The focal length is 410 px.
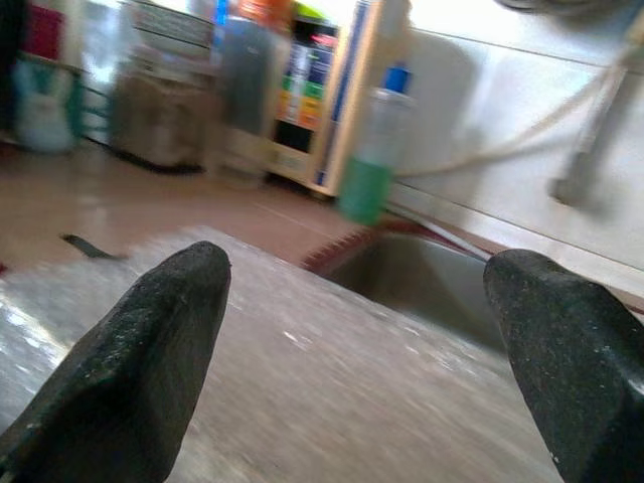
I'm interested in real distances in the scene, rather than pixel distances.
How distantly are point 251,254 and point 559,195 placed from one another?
43.2 cm

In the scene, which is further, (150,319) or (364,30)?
(364,30)

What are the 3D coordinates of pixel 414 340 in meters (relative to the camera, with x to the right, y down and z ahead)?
(0.062, 0.072, 0.276)

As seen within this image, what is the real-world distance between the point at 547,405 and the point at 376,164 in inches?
18.00

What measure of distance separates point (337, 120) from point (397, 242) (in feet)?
0.641

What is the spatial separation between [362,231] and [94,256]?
31.4 cm

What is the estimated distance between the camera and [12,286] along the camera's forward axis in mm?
239

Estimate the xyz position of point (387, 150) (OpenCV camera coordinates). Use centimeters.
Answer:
(8.2, -10.8, 51.1)

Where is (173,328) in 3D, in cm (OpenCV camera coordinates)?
(-2.5, 1.5, 6.6)

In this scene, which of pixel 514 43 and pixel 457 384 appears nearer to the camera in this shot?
pixel 457 384

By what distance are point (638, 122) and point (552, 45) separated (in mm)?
153

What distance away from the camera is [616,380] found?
0.059 m

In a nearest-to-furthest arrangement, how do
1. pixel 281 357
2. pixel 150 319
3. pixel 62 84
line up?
pixel 150 319
pixel 281 357
pixel 62 84

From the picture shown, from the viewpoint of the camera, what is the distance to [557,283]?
0.252 ft

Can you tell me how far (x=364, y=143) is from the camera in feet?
1.680

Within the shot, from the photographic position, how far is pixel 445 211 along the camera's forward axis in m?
0.670

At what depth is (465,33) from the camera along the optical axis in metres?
0.609

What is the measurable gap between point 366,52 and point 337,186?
172mm

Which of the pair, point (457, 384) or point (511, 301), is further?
point (457, 384)

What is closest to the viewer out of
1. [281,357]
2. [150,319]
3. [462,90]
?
[150,319]

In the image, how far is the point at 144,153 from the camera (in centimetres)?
52.2

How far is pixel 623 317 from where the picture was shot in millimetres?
66

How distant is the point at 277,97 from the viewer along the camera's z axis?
21.94 inches
